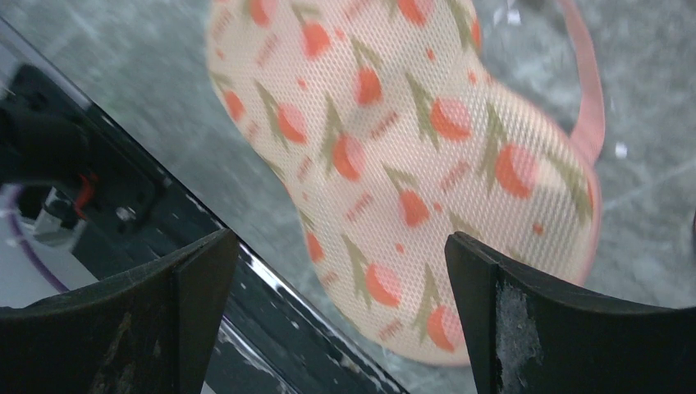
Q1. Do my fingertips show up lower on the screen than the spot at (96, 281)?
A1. No.

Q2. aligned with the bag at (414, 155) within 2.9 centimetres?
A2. No

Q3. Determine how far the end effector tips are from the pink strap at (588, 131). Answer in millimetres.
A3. The gap from the gripper tips to the pink strap at (588, 131) is around 187 millimetres.

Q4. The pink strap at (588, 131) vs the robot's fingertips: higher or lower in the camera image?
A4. In the camera image, the pink strap at (588, 131) appears higher than the robot's fingertips.

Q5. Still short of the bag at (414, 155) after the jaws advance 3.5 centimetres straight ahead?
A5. Yes

